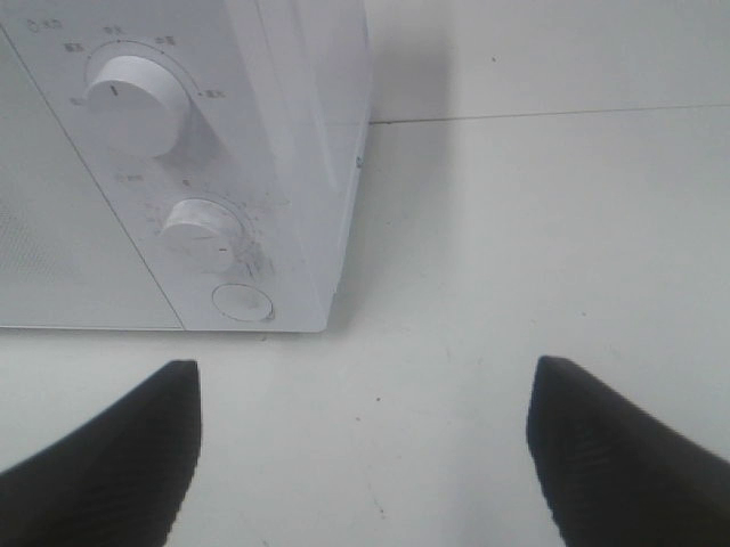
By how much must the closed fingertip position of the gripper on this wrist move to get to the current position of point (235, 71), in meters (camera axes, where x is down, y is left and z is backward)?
(-0.102, 0.051, -0.106)

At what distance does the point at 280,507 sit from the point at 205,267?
13.0 centimetres

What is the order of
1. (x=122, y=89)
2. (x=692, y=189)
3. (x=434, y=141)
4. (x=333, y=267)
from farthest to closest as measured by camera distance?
(x=434, y=141), (x=692, y=189), (x=333, y=267), (x=122, y=89)

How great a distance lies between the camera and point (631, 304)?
36.4 cm

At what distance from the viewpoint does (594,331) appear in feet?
1.157

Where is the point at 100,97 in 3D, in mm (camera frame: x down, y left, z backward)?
(-59, 102, -222)

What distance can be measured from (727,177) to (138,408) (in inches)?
18.56

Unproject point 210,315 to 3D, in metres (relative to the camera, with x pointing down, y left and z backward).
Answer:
(0.039, 0.094, -0.349)

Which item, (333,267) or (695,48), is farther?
(695,48)

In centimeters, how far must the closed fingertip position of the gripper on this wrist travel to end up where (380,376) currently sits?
22.9

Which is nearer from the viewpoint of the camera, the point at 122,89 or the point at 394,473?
the point at 122,89

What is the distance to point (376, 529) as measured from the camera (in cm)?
28.4

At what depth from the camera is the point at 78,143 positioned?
261mm

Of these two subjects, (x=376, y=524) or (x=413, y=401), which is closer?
(x=376, y=524)

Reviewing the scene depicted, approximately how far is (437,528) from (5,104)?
0.278 m

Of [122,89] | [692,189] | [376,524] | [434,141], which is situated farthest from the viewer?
[434,141]

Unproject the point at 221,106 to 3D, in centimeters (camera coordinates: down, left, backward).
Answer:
(-6.0, 6.0, -23.9)

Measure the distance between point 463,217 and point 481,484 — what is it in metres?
0.205

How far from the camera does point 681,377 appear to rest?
32.5cm

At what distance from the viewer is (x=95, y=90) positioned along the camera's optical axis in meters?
0.220

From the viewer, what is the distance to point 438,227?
1.414 feet

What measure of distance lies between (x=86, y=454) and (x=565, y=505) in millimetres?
81

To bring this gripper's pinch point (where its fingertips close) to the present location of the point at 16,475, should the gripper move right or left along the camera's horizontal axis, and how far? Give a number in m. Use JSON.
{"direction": "left", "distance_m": 0.045}

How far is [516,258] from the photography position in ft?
1.316

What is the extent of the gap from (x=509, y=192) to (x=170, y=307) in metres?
0.266

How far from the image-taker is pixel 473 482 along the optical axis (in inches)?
11.60

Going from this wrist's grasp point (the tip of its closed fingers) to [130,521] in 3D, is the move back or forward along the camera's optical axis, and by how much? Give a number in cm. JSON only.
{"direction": "back", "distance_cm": 3.3}
